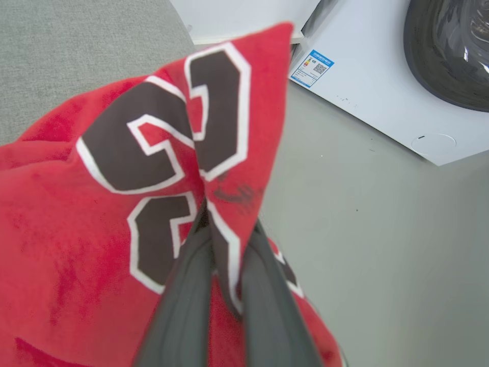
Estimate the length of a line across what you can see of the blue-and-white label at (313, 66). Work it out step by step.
Real span ≈ 10.2 cm
Opposite edges: (298, 82), (323, 56)
Span in pixels = sqrt((323 - 298)^2 + (82 - 56)^2) = 36 px
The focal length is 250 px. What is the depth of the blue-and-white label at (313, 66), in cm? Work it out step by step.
Distance = focal length * real span / span in pixels = 250 * 10.2 / 36 = 70.8 cm
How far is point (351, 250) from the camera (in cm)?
70.0
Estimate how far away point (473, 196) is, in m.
0.85
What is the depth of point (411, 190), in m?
0.84
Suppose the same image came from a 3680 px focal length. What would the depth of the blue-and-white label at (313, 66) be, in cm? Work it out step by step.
Distance = focal length * real span / span in pixels = 3680 * 10.2 / 36 = 1042.7 cm
